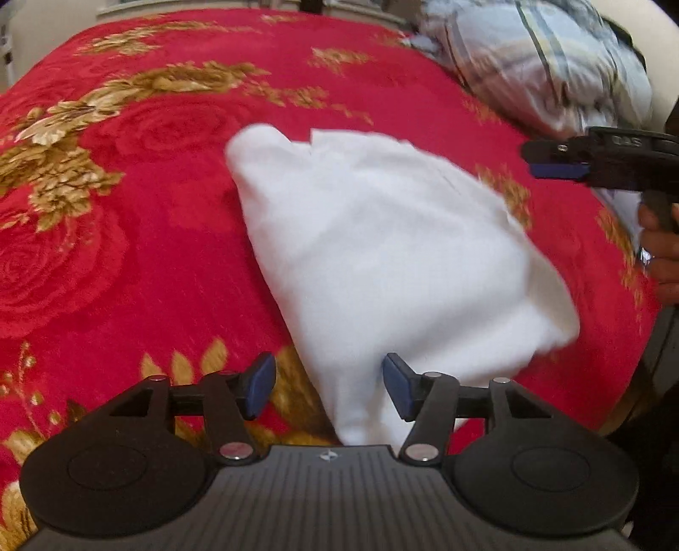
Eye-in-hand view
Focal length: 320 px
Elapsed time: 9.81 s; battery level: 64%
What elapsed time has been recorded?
The recorded elapsed time is 9.81 s.

Give me the direct distance from the spot at pixel (x=166, y=226) to the small white garment at (x=382, y=237). Measure in cm.
About 16.7 cm, straight-line.

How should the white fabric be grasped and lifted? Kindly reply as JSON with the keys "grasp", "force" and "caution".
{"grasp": "pinch a loose edge of the white fabric between the two fingers", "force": "gentle", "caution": "avoid catching the red cover beneath it"}

Say how much deeper the plaid quilt at (x=543, y=55) sits than the spot at pixel (x=160, y=154). Measure in cm.
Depth difference is 26.4 cm.

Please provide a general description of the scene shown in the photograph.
A piece of white fabric lies on a red surface decorated with a gold floral pattern, with bunched plaid bedding at the upper right. A black gripper with two fingers occupies the foreground, and a hand holds another black device at the right edge.

Is the spot at pixel (x=549, y=376) or the small white garment at (x=382, y=237) the nearer one?
The small white garment at (x=382, y=237), it seems.

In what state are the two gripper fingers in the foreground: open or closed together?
Open

